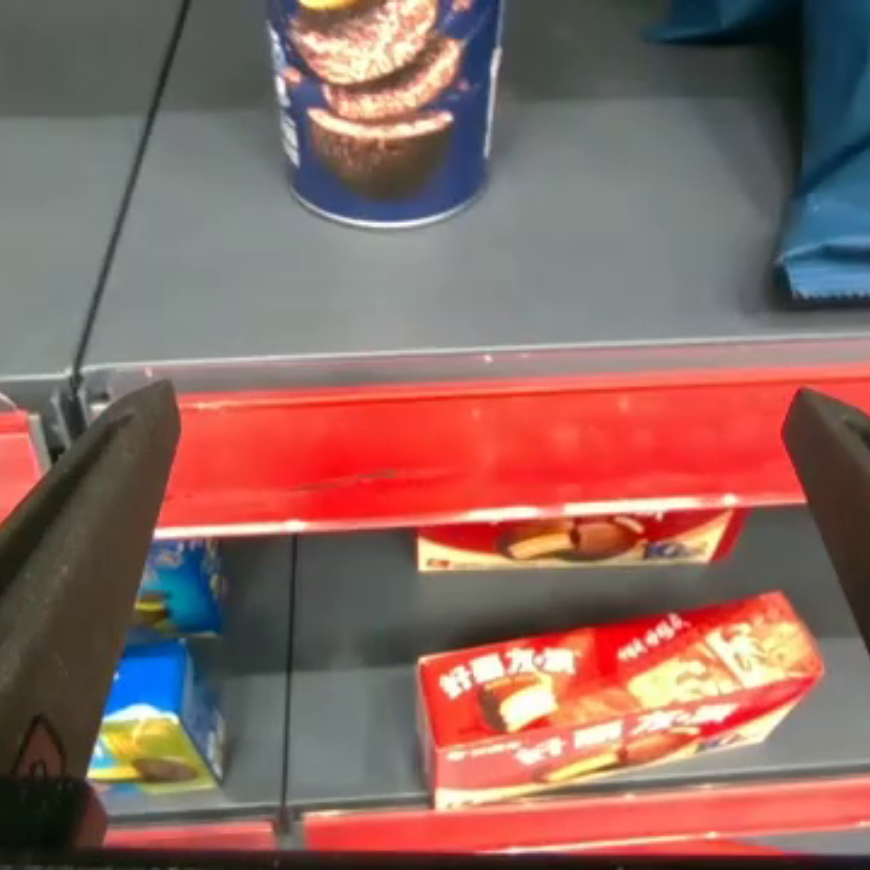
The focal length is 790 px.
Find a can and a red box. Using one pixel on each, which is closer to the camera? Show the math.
Can: at (383, 61), depth ≈ 19.9 cm
Red box: at (593, 702), depth ≈ 44.3 cm
Comparison: 19.9 < 44.3
Answer: can
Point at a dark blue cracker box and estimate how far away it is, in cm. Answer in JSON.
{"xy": [158, 757], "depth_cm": 44.9}
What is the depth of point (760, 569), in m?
0.582
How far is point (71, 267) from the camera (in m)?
0.228
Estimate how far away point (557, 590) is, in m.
0.573
